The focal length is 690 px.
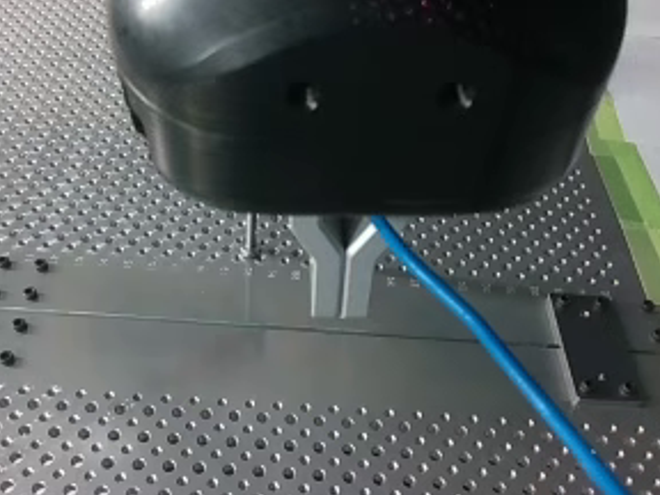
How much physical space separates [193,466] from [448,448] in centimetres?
17.5

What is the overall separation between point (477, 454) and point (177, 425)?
20.8 cm

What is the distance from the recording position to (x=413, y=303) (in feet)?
1.867

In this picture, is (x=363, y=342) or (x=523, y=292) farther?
(x=523, y=292)

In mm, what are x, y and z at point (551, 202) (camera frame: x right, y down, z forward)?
(206, -41, 669)

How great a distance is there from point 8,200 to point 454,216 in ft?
1.310

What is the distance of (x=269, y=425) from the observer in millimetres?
481

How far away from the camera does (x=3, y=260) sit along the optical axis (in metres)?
0.553

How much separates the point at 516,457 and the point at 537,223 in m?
0.240

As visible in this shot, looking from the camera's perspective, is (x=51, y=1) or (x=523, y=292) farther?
(x=51, y=1)

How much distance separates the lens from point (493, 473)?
47.5 centimetres

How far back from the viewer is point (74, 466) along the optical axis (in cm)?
44.9

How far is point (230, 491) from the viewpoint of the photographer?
44.6cm

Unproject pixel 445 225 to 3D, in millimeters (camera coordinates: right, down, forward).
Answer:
(104, -19, 634)

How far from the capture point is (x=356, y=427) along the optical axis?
0.486m

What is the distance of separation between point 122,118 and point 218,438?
369 millimetres

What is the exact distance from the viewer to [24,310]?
52.4 centimetres

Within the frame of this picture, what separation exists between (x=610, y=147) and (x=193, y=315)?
46.4cm

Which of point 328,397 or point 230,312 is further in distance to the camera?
point 230,312

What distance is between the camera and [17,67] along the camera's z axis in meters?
0.734

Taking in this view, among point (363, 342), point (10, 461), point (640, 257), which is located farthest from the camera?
point (640, 257)

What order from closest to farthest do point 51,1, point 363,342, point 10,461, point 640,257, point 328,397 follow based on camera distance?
point 10,461, point 328,397, point 363,342, point 640,257, point 51,1

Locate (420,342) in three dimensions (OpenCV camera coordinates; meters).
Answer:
(0.070, 0.074, 0.543)
